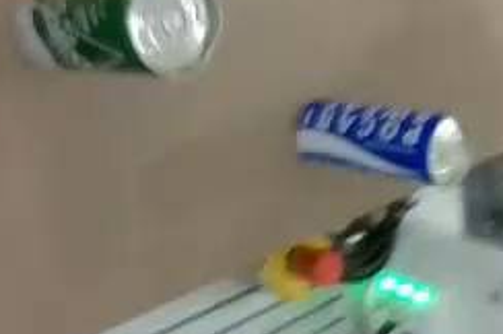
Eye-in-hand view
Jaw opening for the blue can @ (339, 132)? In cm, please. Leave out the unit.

4.9

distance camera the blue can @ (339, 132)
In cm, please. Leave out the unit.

54.9

